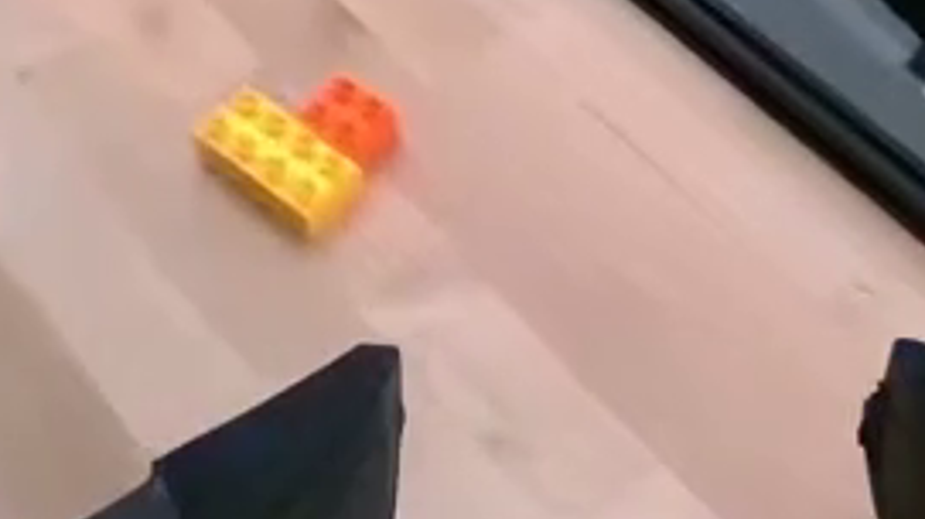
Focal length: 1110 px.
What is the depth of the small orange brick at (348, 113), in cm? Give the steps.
Actual size ≈ 4.4 cm
Edges: (315, 87), (398, 153)
Size in pixels = √((398 - 315)² + (153 - 87)²) = 106 px
Distance from the camera = focal length · actual size / size in pixels = 1110 · 4.4 / 106 = 46.1 cm
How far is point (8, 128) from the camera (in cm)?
46.8
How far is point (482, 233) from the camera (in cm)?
46.0
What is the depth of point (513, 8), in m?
0.534
